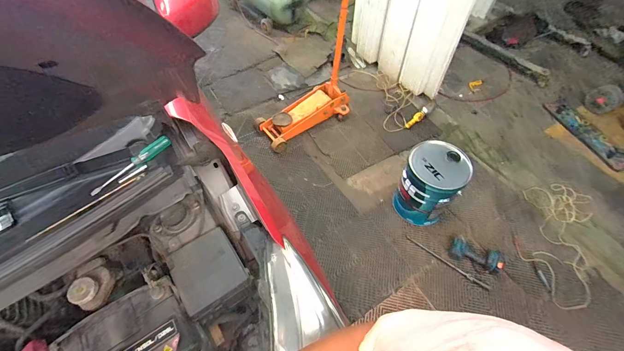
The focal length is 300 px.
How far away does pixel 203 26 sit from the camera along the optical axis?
95.4 centimetres

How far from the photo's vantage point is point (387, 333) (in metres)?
0.37

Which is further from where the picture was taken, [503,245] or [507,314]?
[503,245]

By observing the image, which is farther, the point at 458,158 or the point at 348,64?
the point at 348,64

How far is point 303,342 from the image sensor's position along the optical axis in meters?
0.59

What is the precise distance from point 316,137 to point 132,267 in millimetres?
1373

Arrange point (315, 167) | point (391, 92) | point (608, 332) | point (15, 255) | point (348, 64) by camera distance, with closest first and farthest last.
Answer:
point (15, 255), point (608, 332), point (315, 167), point (391, 92), point (348, 64)

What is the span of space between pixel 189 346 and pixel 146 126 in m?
0.50

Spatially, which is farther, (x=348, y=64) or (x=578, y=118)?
(x=348, y=64)

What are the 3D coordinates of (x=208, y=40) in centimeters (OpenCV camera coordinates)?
(-82.4, -107.2, 233.9)

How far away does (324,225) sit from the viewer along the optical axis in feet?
5.35

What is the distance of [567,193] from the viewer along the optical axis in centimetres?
157.8

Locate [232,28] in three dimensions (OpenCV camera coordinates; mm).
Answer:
(-655, -1203, 2419)

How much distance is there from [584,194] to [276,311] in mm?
1801

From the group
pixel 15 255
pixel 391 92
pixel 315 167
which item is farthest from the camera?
pixel 391 92

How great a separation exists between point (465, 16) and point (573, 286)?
4.806 ft

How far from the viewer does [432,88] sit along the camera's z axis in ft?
6.82

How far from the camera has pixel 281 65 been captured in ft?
8.14

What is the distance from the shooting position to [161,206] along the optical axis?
2.486ft

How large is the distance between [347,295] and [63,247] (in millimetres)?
1138

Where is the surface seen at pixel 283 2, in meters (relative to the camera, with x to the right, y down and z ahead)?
(-0.234, -1.422, 2.433)

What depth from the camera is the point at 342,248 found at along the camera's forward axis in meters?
1.55

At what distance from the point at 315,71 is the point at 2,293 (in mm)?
2231
